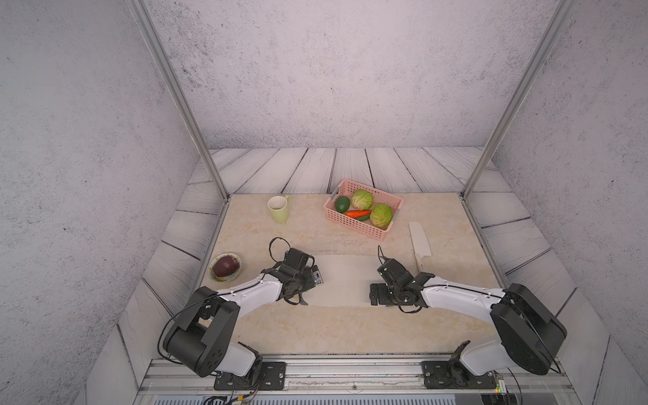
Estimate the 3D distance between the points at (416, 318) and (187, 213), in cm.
91.0
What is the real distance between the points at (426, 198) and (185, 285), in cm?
109.2
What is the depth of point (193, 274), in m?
1.014
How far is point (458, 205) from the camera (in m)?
1.196
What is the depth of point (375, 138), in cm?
104.4
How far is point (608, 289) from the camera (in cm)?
62.7
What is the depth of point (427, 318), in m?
0.858
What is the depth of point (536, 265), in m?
0.861
